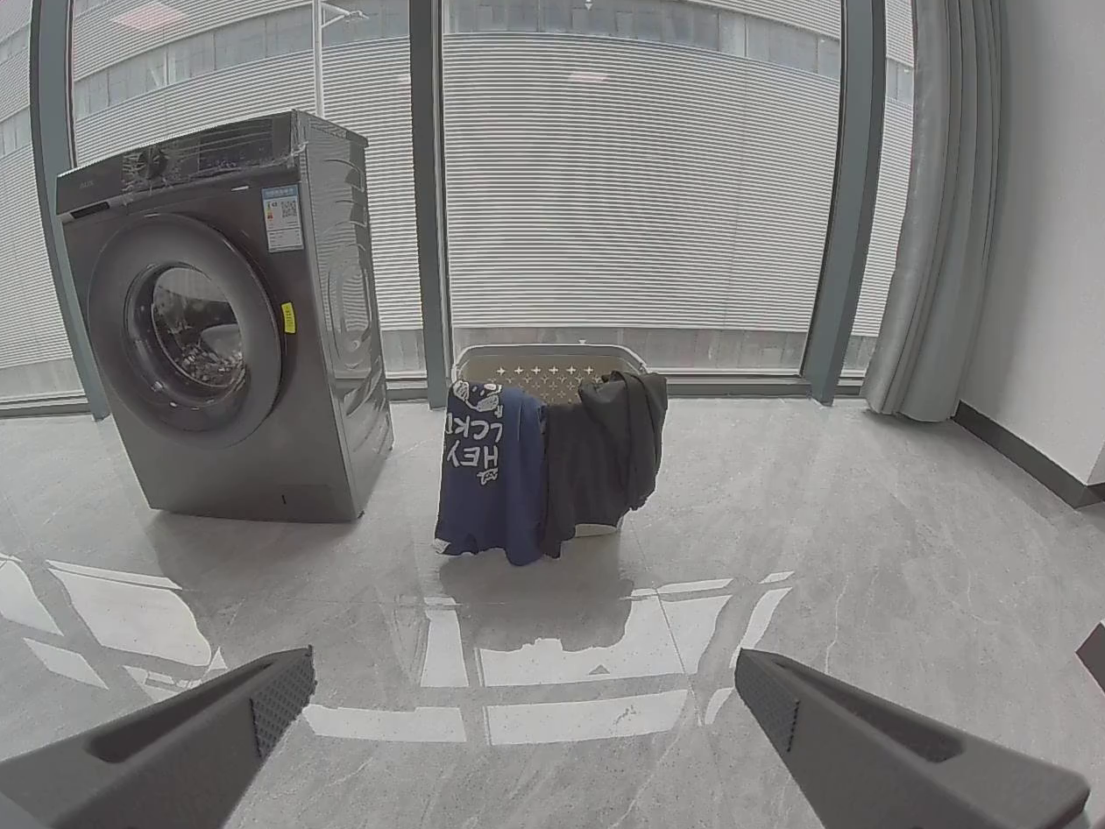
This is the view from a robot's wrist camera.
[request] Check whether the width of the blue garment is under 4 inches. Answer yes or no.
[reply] No.
